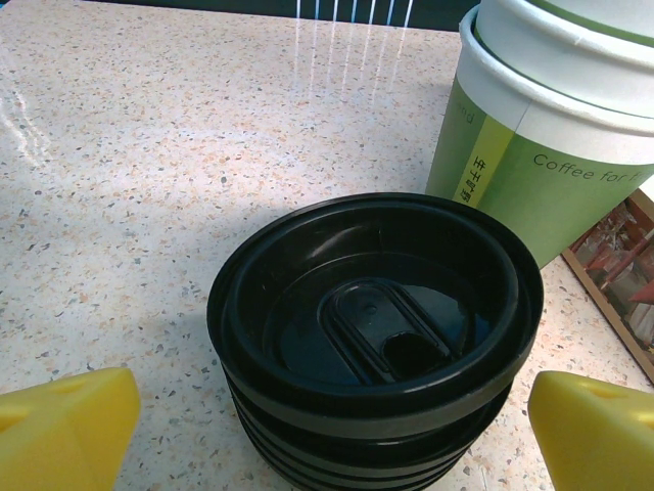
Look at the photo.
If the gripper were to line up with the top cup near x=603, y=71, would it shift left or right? That's right.
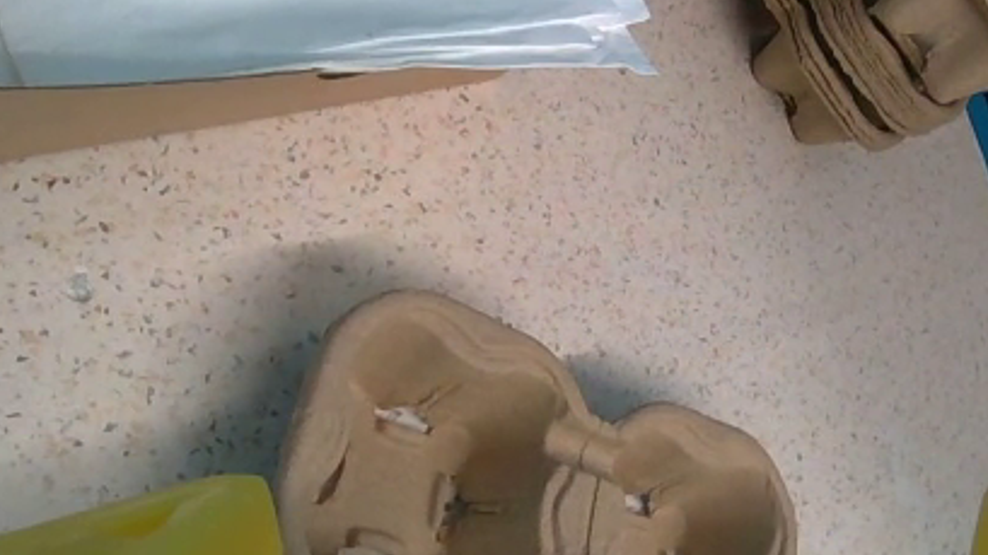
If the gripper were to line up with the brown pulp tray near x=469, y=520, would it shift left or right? That's left.
